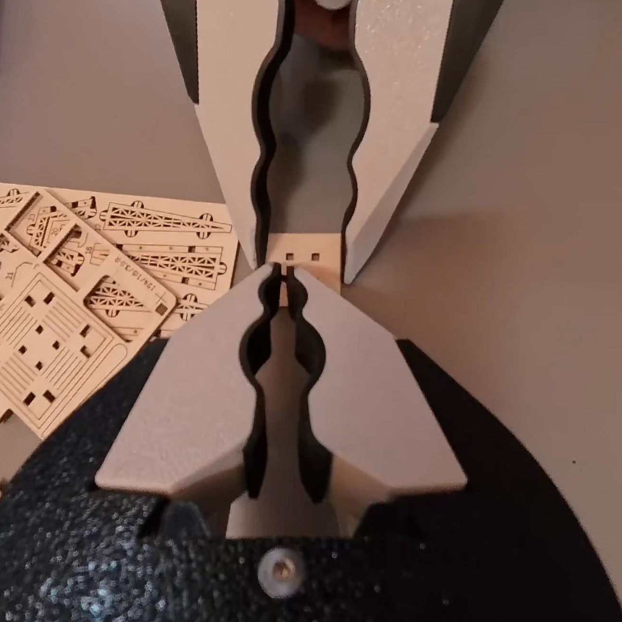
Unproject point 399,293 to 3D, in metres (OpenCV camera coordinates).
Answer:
(0.035, -0.007, 0.160)

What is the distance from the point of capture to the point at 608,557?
0.456 feet

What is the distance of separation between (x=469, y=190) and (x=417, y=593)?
0.506ft

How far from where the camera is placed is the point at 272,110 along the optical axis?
178mm

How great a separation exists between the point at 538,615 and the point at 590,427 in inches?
4.82

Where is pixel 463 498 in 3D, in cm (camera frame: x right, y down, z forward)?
(2.4, 3.1, 6.5)

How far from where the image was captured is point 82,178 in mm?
176

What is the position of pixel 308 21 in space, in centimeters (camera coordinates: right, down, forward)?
(-0.2, -11.6, 15.3)

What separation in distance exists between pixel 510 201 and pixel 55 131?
0.702ft

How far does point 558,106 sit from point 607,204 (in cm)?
4.7

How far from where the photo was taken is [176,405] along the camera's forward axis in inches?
3.04

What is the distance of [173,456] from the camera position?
6.7cm

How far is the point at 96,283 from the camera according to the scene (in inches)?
6.29

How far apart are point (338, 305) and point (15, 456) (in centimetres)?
15.1

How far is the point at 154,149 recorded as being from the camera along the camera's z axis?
0.581 ft

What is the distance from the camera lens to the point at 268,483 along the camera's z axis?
5.80 inches

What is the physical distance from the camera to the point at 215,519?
2.99 inches
